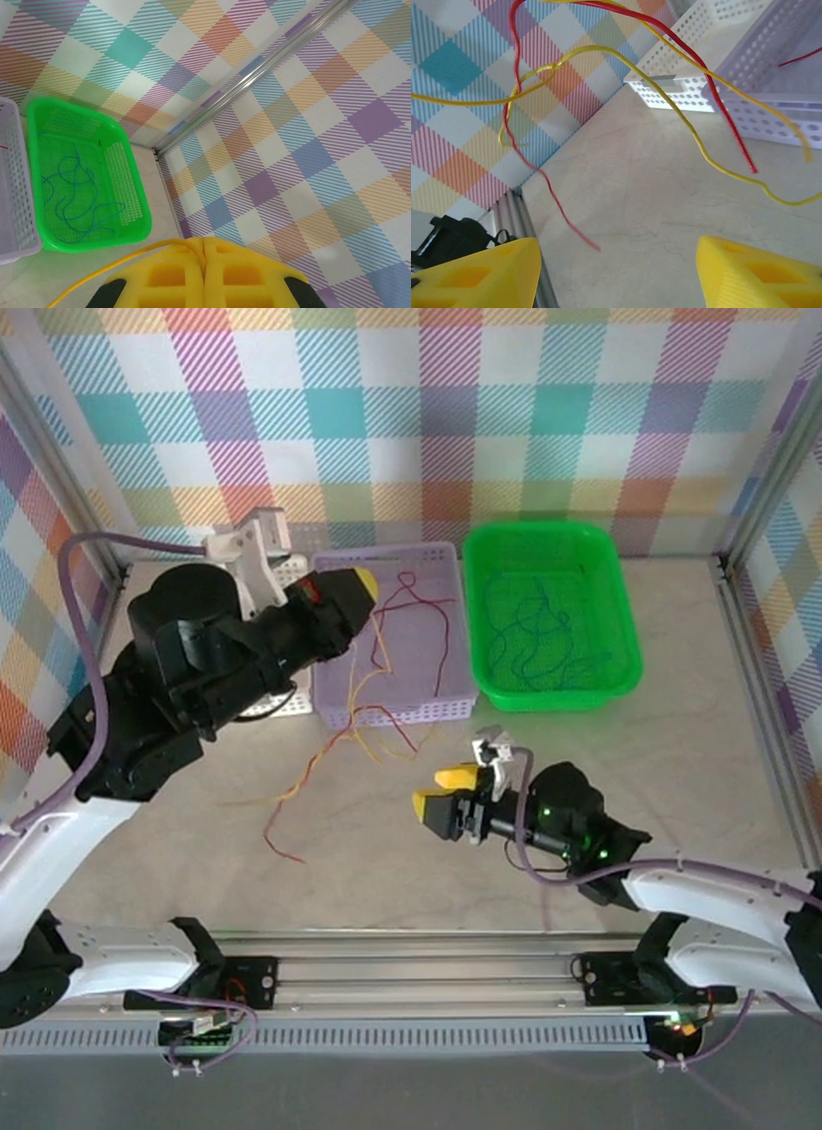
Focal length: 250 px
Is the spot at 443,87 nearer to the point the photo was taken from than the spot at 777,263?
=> Nope
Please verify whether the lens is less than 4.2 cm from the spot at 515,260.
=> Nope
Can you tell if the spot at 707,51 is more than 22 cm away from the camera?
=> Yep
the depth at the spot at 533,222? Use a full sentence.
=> The scene depth at the spot at 533,222 is 49.3 cm.
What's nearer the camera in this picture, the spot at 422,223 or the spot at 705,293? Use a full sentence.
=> Between the spot at 422,223 and the spot at 705,293, the one that comes first in depth is the spot at 705,293.
